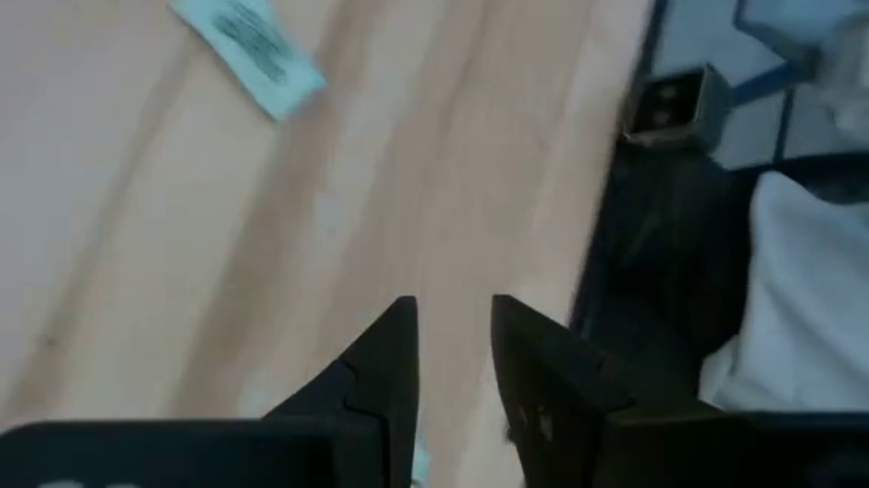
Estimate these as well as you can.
In the gripper's frame of reference, is the small packet at (222, 6) up or down from the jaws' axis, and how much (centimetres)? Use signs: + is down.
-7.2
Forward distance along the tool axis, fingertips to the small packet at (222, 6) (centimetres)?
10.4
Tell me the sideways offset of the small packet at (222, 6) relative to the end effector. Answer in centimetres. Positive means left.
8.1
